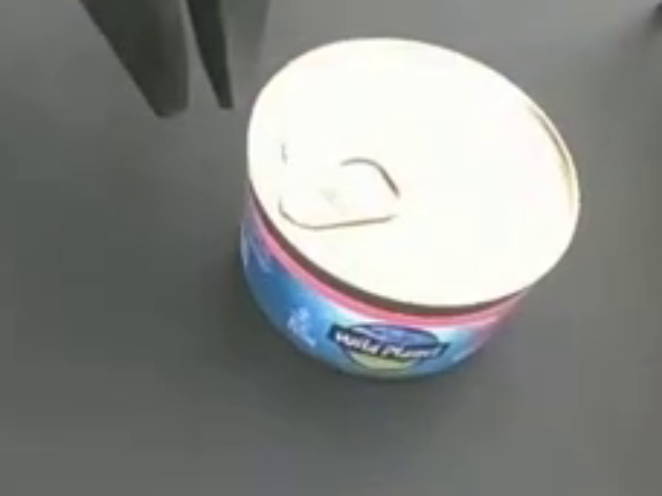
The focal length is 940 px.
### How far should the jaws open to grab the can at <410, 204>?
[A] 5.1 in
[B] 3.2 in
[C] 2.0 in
[B] 3.2 in

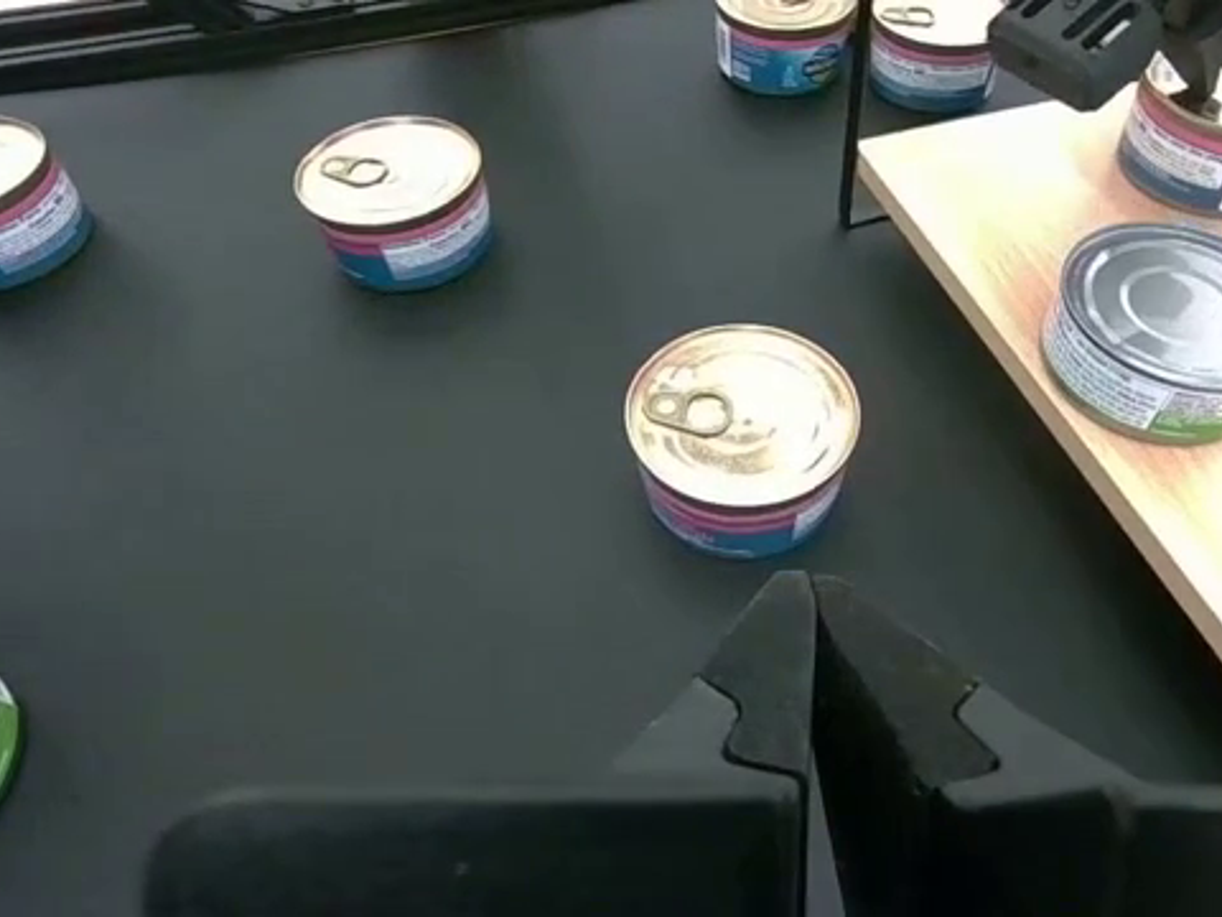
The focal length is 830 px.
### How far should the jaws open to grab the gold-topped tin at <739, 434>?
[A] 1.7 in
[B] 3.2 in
[B] 3.2 in

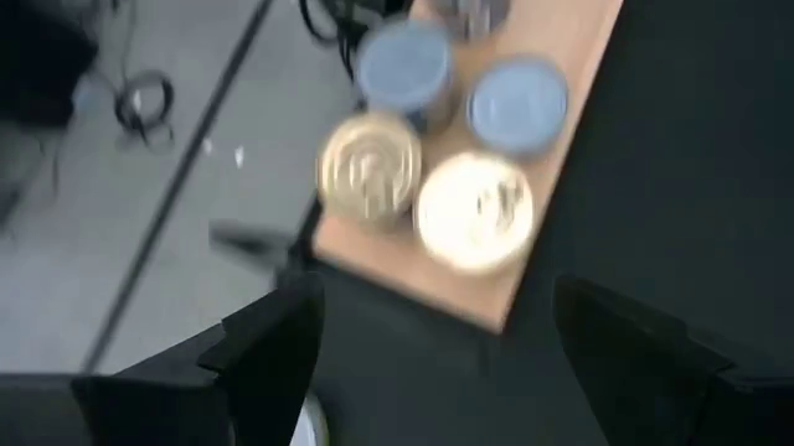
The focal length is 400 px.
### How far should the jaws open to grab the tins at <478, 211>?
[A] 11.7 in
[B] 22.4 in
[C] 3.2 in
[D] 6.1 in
[C] 3.2 in

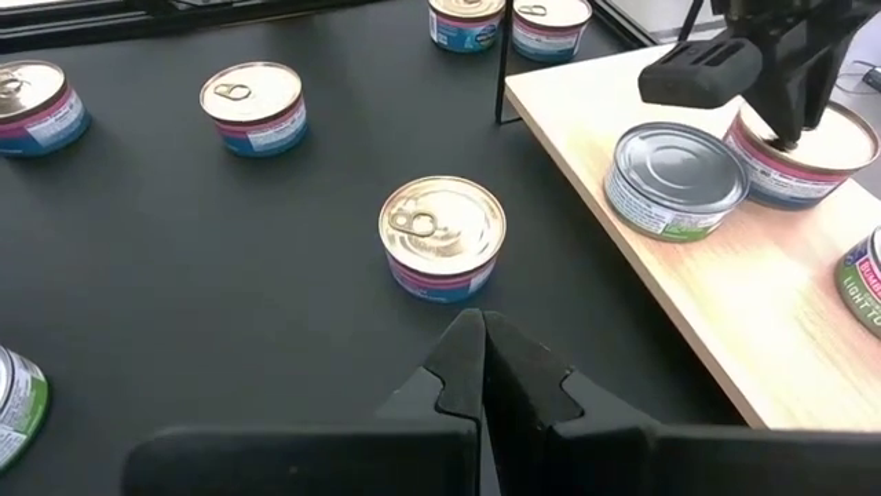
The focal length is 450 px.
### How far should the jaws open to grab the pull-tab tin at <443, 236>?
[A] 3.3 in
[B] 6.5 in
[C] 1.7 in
[A] 3.3 in

